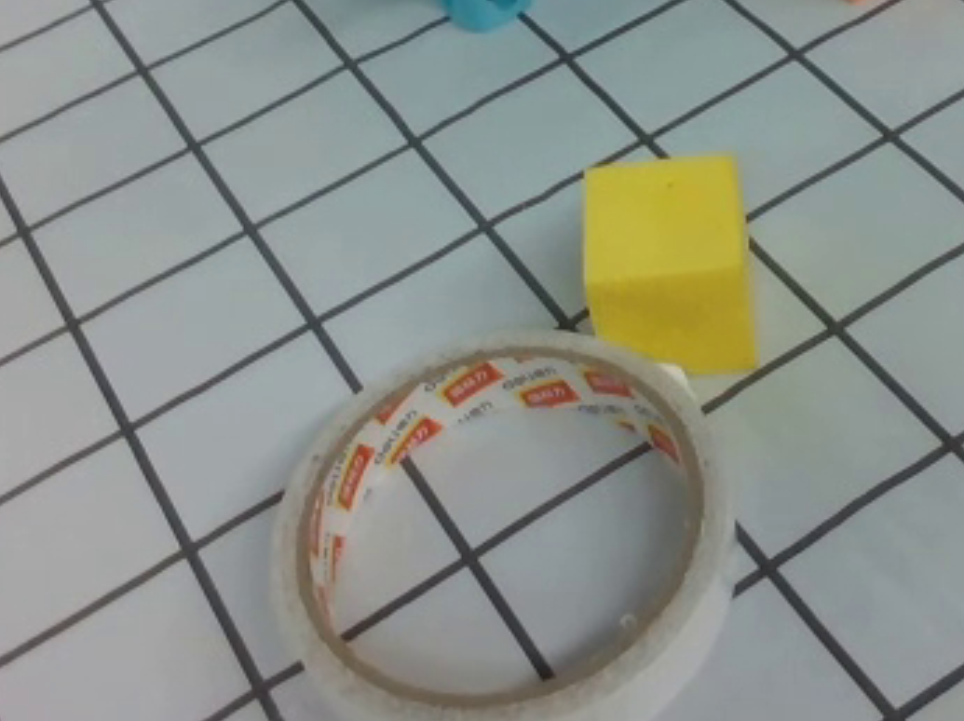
width of the yellow cube in scene ... 3.5 cm.
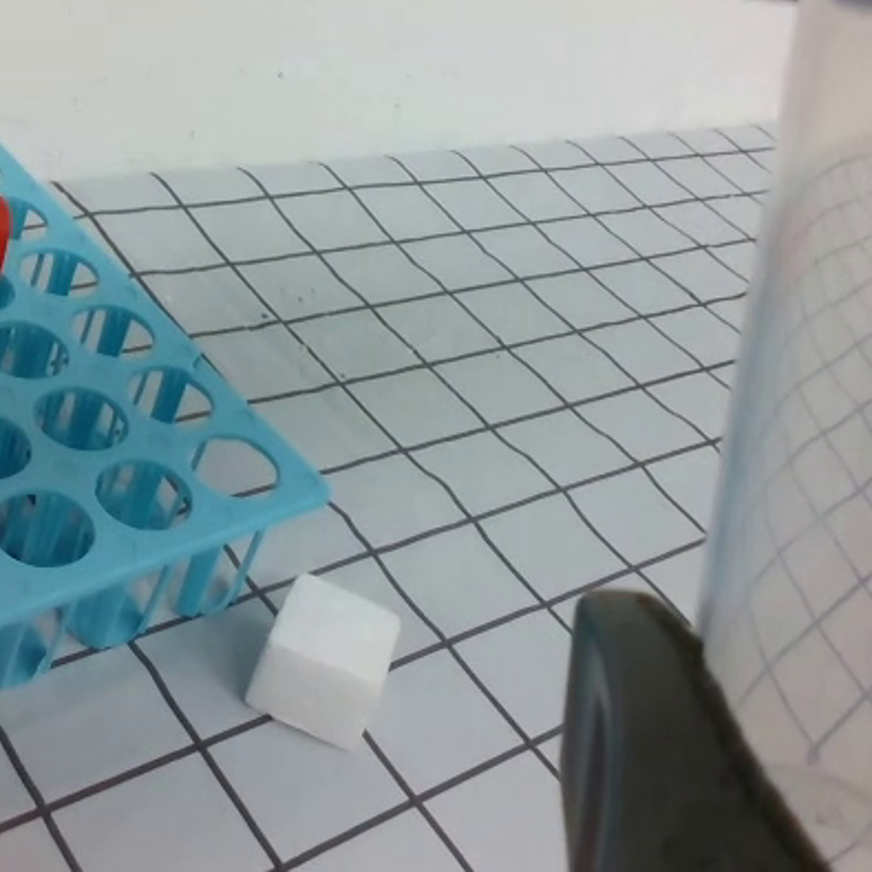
width of the white cube in scene ... 3.4 cm.
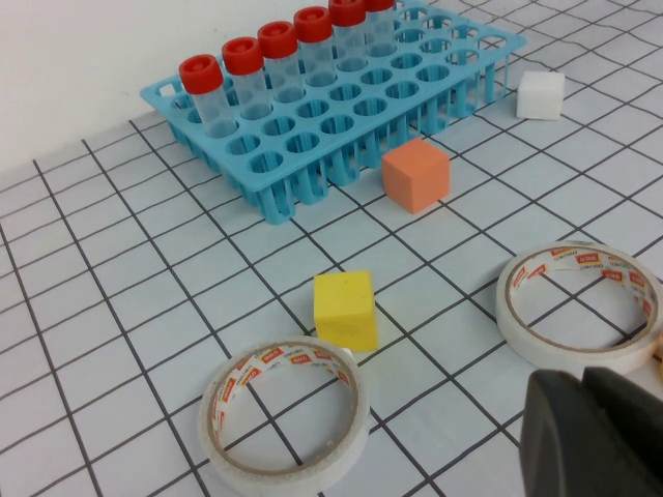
width of the orange cube at pixel (415, 168) in scene ... 5.4 cm.
